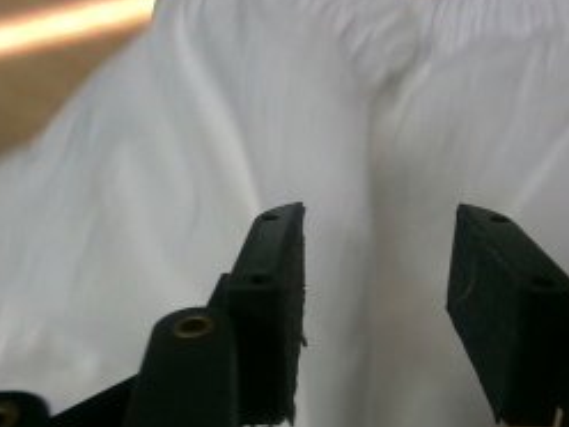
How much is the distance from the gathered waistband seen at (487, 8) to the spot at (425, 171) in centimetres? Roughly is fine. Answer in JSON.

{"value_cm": 10}

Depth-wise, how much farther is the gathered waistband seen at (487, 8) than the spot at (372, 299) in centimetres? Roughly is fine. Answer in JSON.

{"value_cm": 6}

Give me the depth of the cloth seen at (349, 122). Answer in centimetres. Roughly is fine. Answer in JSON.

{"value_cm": 21}

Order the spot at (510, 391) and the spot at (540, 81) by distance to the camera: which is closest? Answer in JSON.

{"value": "spot at (510, 391)"}

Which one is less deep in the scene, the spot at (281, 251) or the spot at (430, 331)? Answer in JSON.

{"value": "spot at (281, 251)"}

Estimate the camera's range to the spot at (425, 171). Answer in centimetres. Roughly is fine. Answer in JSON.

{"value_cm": 19}

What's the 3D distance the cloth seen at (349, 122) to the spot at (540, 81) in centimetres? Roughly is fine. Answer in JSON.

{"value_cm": 8}

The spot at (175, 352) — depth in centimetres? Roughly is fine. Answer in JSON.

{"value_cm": 7}

